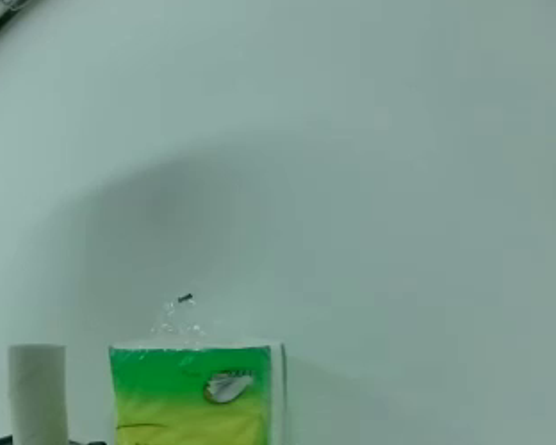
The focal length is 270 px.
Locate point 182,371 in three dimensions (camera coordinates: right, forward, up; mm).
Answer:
(-34, 86, -55)

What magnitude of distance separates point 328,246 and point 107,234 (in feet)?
0.613

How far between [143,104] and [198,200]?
144 millimetres

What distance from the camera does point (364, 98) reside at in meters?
0.220

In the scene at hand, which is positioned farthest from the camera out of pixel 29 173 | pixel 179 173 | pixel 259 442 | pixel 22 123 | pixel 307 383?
pixel 22 123

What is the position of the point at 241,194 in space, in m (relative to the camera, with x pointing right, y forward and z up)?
(-0.026, 0.205, 0.021)

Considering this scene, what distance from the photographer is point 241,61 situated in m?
0.259

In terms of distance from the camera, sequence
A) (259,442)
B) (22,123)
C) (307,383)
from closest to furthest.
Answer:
(259,442), (307,383), (22,123)

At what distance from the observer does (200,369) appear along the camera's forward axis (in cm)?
8.8

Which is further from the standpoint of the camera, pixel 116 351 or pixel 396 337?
pixel 396 337

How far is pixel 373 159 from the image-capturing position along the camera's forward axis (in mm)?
200

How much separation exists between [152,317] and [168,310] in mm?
16

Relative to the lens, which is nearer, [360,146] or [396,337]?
[396,337]

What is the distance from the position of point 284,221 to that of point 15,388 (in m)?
0.206

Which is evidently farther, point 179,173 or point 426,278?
point 179,173

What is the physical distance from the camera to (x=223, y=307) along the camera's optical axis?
0.176m

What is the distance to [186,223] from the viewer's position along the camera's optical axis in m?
0.204

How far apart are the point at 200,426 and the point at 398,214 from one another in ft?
0.555

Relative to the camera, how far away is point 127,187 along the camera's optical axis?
0.748 feet

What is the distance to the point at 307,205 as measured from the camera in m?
0.195

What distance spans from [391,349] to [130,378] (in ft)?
0.486

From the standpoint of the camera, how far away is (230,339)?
16.7cm

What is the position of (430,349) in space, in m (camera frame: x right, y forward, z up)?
(0.097, 0.152, -0.069)
